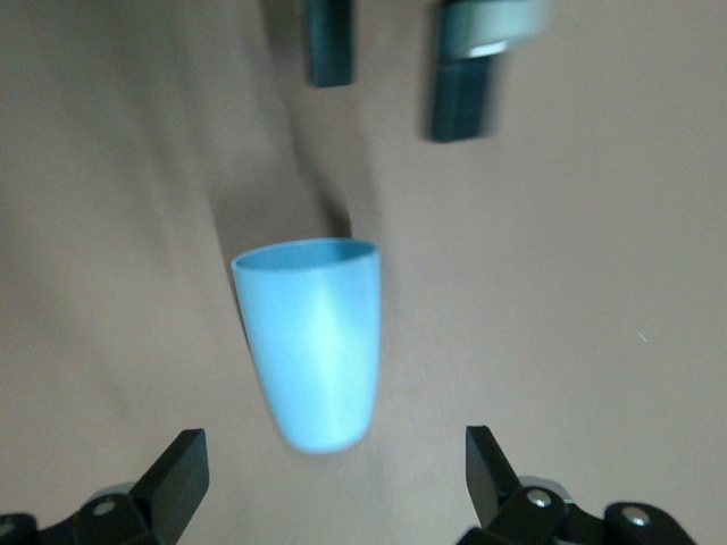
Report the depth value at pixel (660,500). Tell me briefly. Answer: The estimated depth of pixel (660,500) from the camera is 34.8 cm.
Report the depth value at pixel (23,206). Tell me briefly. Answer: The estimated depth of pixel (23,206) from the camera is 24.2 cm.
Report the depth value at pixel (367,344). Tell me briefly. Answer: The estimated depth of pixel (367,344) from the camera is 24.0 cm.
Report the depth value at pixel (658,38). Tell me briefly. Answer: The estimated depth of pixel (658,38) from the camera is 28.4 cm.
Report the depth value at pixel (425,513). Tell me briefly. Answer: The estimated depth of pixel (425,513) from the camera is 31.5 cm.
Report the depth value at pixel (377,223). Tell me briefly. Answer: The estimated depth of pixel (377,223) from the camera is 27.7 cm.
